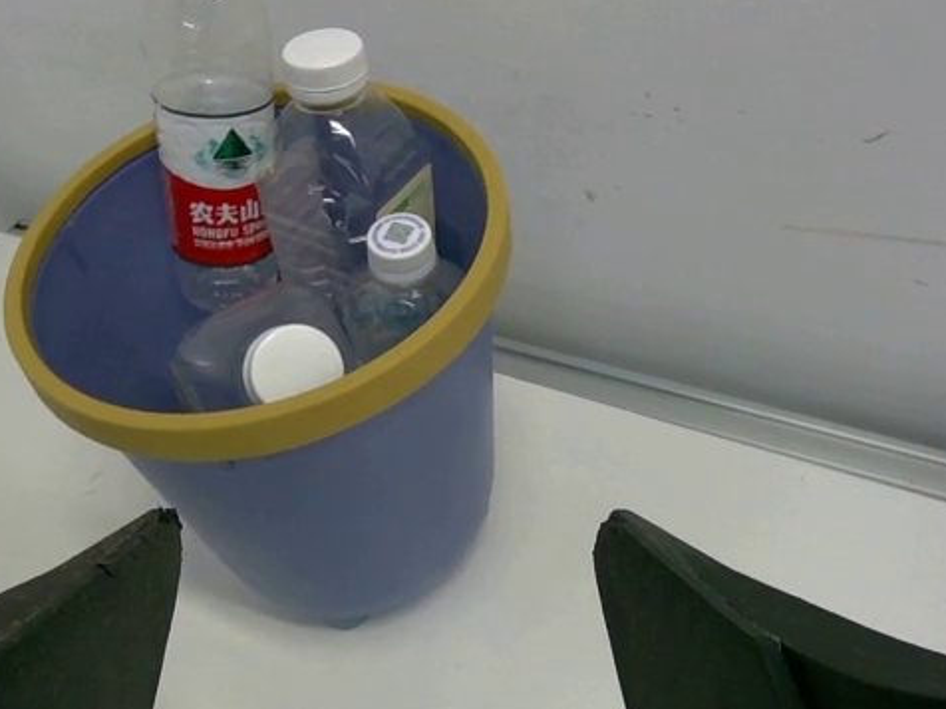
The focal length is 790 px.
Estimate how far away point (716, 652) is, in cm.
9.5
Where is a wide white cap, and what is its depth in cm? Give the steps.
Location: (293, 360)
Edge pixels: (242, 374), (337, 345)
Size in pixels = √((337 − 242)² + (374 − 345)²) = 99 px
Actual size ≈ 4.0 cm
Depth = focal length × actual size / size in pixels = 790 × 4.0 / 99 = 31.9 cm
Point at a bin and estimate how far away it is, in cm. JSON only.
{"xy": [340, 495], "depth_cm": 37.4}
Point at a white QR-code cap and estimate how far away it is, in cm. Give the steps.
Location: (398, 241)
Edge pixels: (402, 213), (402, 284)
Size in pixels = 284 − 213 = 71 px
Actual size ≈ 3.3 cm
Depth = focal length × actual size / size in pixels = 790 × 3.3 / 71 = 36.7 cm
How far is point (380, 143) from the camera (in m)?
0.39
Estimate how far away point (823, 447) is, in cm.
58.0
